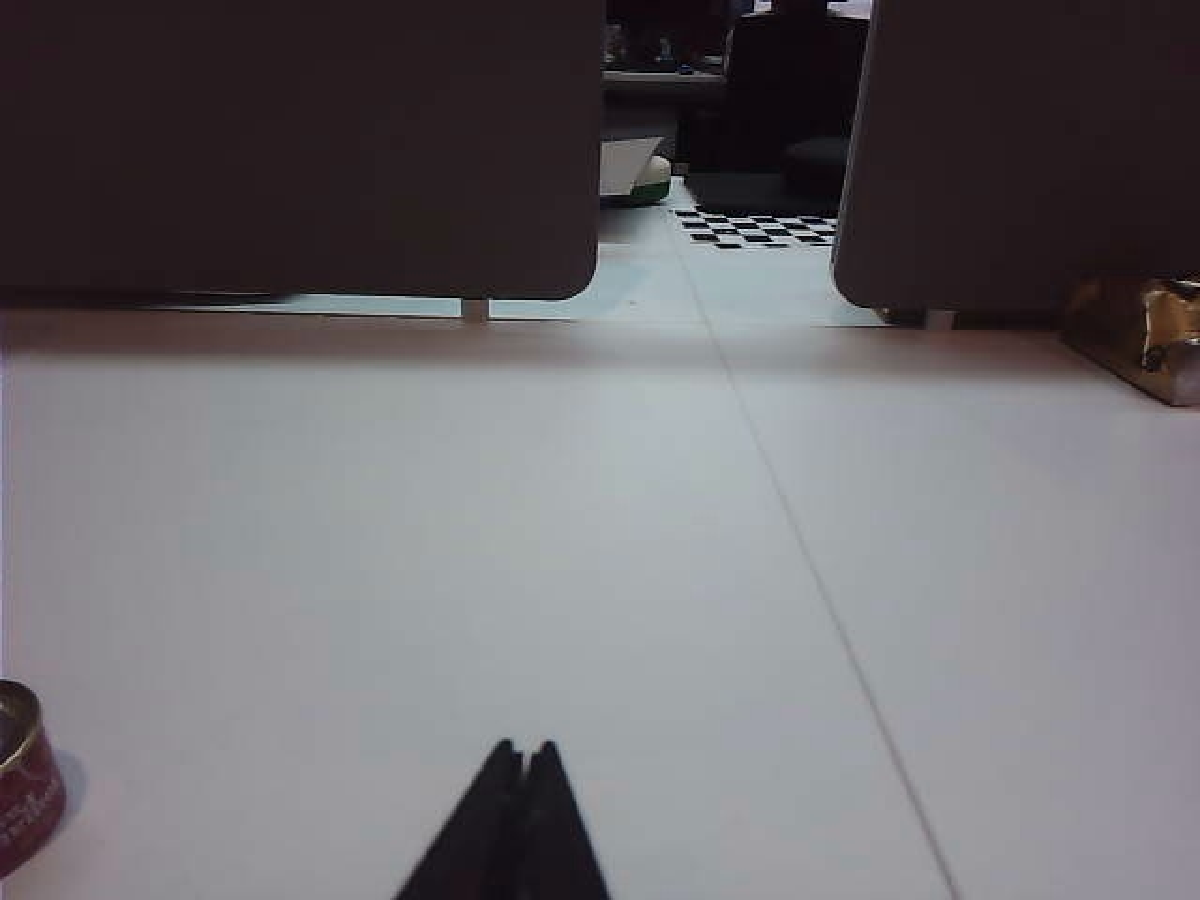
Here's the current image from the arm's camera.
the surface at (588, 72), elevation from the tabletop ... 195 millimetres
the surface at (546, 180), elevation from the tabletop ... 118 millimetres
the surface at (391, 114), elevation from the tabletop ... 161 millimetres
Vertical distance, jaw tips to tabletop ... 164 millimetres
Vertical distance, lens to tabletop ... 241 millimetres
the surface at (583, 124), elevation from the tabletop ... 160 millimetres
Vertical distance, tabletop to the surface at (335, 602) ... 0 millimetres
